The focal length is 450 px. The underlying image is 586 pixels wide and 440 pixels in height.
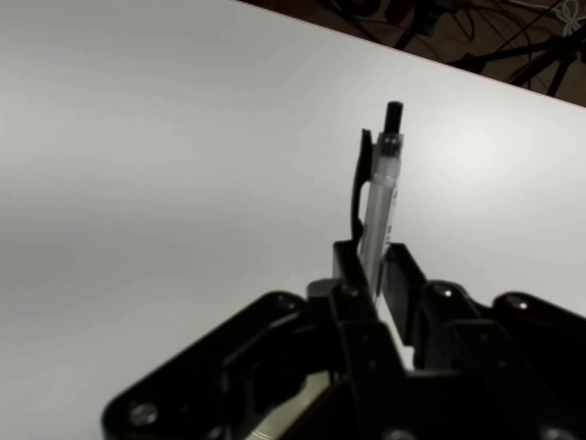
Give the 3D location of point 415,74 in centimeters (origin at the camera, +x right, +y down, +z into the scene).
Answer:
(11.0, -13.1, 40.6)

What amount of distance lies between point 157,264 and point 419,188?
0.730 ft

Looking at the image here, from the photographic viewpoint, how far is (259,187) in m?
0.357

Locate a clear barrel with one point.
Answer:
(378,211)

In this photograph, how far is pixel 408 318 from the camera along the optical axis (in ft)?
0.453

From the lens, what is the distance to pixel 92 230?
1.072ft

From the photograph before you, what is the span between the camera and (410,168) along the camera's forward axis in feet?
1.265

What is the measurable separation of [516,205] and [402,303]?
1.004 ft

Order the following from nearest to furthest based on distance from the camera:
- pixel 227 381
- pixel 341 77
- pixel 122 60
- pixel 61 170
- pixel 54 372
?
pixel 227 381 < pixel 54 372 < pixel 61 170 < pixel 122 60 < pixel 341 77

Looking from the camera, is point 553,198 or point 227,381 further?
point 553,198

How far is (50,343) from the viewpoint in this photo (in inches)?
12.09

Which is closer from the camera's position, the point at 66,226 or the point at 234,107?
the point at 66,226

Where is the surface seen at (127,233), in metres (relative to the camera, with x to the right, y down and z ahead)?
(-0.122, 0.010, 0.331)

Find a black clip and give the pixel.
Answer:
(364,168)

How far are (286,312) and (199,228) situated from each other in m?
0.238

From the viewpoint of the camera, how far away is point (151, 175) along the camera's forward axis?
1.125ft

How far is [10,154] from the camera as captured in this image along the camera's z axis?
1.071ft

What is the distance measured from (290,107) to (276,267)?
135 millimetres

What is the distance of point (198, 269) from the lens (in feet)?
1.102
